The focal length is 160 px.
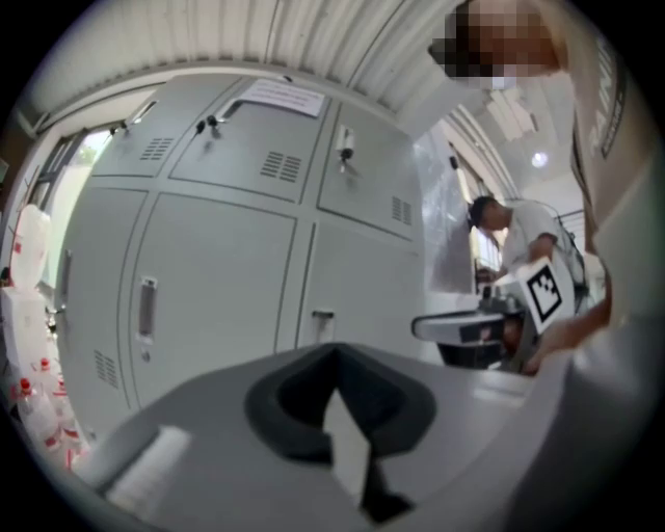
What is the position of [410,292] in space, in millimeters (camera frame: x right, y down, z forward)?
(175, 60, 334)

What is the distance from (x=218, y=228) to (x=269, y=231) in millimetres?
83

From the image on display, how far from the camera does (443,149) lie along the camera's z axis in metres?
1.57

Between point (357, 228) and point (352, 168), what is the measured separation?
0.15 meters

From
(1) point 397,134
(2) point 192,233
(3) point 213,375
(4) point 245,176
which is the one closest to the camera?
(3) point 213,375

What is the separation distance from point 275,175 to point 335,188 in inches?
4.63

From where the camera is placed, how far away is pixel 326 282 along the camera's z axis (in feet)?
0.85

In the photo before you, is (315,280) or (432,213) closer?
(315,280)

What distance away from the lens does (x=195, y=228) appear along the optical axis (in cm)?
19.6

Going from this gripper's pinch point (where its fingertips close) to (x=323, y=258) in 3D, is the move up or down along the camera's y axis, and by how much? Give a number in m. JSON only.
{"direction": "up", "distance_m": 0.067}

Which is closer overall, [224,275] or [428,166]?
[224,275]

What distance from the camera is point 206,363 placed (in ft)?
0.58

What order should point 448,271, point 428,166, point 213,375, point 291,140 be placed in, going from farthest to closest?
1. point 428,166
2. point 448,271
3. point 291,140
4. point 213,375

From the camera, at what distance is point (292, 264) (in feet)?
0.81

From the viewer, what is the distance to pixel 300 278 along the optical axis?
0.25m

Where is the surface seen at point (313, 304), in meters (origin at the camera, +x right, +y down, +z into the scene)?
(-0.034, 0.062, 0.242)

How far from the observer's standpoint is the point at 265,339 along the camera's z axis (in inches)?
8.52

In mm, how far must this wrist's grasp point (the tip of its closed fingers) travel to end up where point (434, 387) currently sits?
72

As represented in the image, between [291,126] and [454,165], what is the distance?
7.790ft

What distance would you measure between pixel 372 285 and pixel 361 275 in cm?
3.1

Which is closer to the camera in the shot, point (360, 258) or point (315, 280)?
point (315, 280)

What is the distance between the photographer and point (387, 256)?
319mm

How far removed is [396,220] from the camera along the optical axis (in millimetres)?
347

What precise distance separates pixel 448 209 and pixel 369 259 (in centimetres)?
56.5

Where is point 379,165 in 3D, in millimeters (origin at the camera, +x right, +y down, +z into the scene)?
(118, -262, 358)

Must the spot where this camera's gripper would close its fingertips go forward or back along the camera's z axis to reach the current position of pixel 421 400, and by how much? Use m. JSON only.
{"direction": "back", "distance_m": 0.070}

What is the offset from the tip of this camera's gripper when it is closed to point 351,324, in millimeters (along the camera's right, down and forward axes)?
(22, 50, 154)
